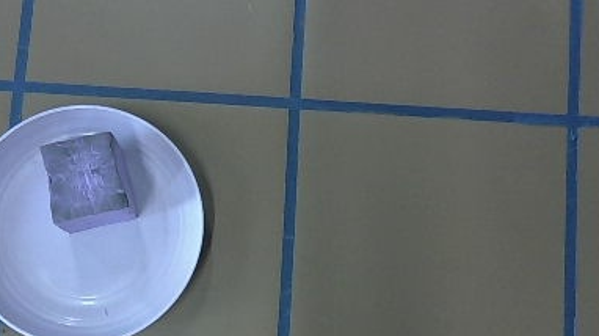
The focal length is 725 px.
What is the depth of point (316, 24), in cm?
64.4
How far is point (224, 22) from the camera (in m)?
0.643
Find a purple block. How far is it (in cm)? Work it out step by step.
Pixel: (87, 181)
Opposite edges: (78, 137), (96, 226)
Size in pixels = sqrt((96 - 78)^2 + (226 - 137)^2) = 91 px
True size ≈ 7.2 cm
Distance from the camera = focal length * true size / size in pixels = 725 * 7.2 / 91 = 57.4 cm
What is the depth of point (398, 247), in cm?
62.0
